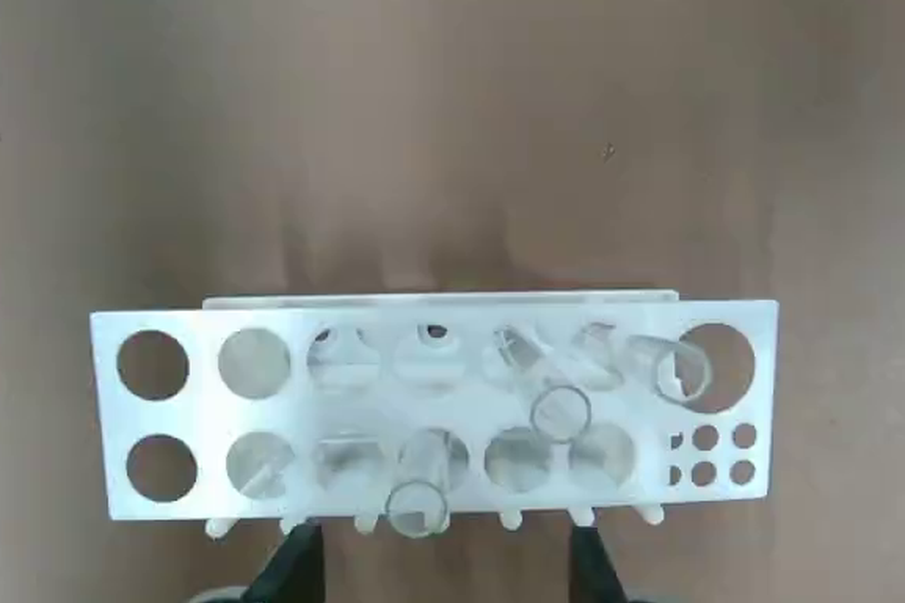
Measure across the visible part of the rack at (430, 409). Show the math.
Actual span ≈ 21.9 cm
Opposite edges: (101, 421), (772, 408)
Span in the image = √((772 - 101)² + (421 - 408)²) = 671 px
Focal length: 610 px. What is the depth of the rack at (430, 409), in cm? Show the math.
Depth = focal length · actual span / span in the image = 610 · 21.9 / 671 = 19.9 cm
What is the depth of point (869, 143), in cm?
28.4
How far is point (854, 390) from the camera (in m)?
0.301
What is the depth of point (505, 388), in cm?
19.6
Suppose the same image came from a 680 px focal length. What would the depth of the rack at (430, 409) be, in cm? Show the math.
Depth = focal length · actual span / span in the image = 680 · 21.9 / 671 = 22.2 cm
